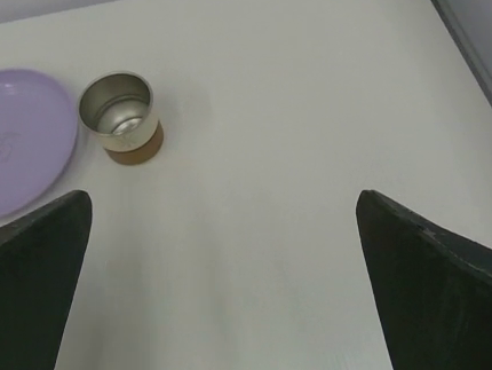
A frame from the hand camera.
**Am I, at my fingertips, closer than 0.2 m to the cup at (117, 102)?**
No.

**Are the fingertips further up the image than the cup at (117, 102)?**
No.

